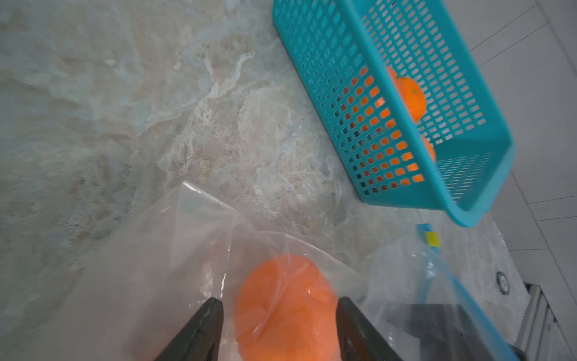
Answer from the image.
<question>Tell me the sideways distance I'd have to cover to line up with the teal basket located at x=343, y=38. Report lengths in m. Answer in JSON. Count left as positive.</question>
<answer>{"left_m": -0.059}</answer>
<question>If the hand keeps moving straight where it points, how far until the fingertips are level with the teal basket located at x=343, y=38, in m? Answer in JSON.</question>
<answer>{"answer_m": 0.171}</answer>
